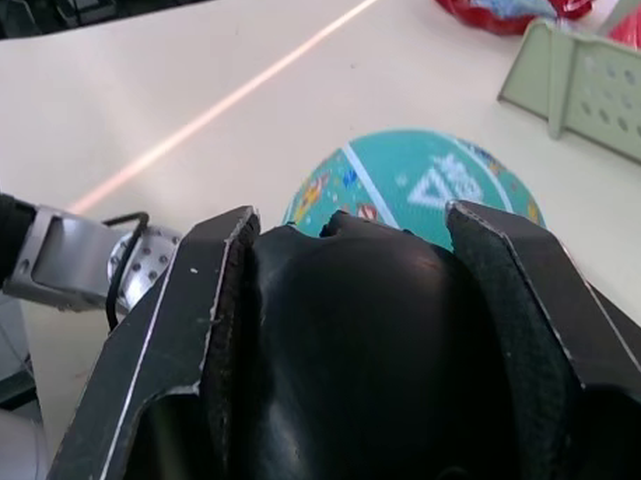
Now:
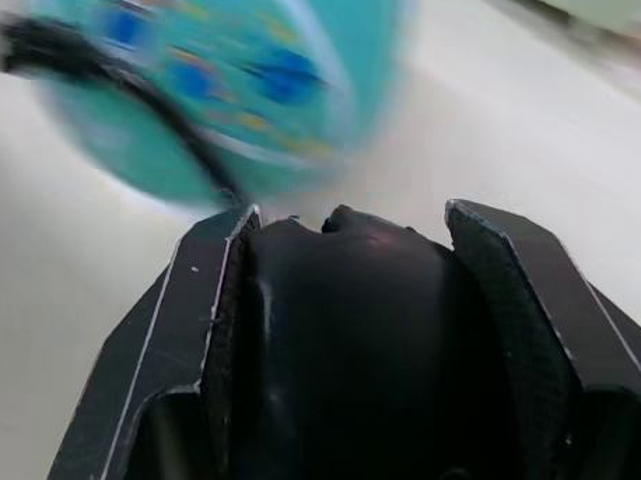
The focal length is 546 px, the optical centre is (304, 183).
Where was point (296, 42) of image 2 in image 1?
hidden
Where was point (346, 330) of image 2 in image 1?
on the gripper
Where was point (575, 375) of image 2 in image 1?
on the gripper
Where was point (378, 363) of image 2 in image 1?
on the gripper
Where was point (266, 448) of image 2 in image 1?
on the gripper
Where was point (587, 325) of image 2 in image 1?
on the gripper
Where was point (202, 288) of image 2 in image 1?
on the gripper
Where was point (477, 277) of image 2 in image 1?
on the gripper
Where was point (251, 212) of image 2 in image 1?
on the gripper
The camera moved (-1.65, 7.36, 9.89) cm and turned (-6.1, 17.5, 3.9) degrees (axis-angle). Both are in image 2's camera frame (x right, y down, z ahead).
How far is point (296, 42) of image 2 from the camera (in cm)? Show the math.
Match in image 1: hidden, so can't triangulate
Depth by eye ~ 18.8 cm
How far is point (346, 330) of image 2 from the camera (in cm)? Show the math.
Match in image 1: it moves with the camera, so can't triangulate
Depth by eye ~ 7.0 cm
